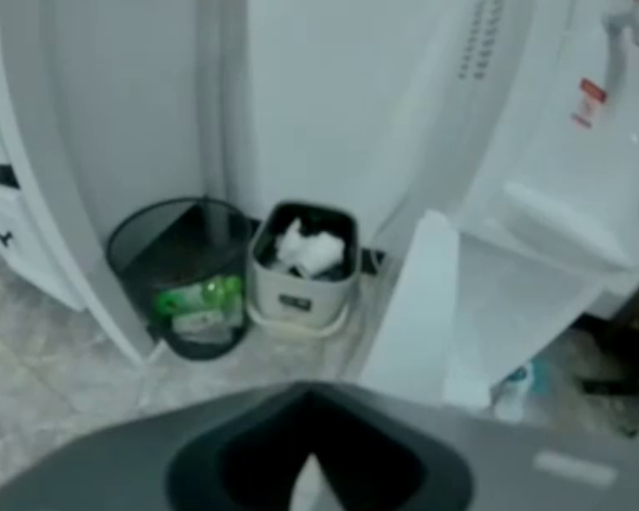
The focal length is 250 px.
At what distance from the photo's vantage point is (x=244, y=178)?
0.617m

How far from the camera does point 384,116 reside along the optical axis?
474 millimetres

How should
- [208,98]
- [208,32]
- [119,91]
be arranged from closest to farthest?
[119,91] → [208,32] → [208,98]

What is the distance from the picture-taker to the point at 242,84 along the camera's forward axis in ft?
1.537

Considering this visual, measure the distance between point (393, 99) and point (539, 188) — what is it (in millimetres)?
349

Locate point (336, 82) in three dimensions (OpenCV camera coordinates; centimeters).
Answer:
(3.5, -34.1, 44.3)

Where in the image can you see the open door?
(418,312)

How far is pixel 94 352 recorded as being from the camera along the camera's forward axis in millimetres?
398

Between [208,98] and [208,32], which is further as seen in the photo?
[208,98]

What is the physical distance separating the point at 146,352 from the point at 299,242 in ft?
1.243

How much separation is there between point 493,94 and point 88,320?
31.21 inches

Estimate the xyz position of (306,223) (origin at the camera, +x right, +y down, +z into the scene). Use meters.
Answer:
(-0.031, -0.074, 0.578)

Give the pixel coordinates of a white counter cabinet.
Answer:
(39, 114)

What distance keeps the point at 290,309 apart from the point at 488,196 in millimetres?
347

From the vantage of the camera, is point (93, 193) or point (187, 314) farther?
point (187, 314)

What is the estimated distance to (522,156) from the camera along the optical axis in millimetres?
193

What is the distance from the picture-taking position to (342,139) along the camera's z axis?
519 millimetres

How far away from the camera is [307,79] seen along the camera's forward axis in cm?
44.7

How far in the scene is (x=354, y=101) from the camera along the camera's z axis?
461 millimetres
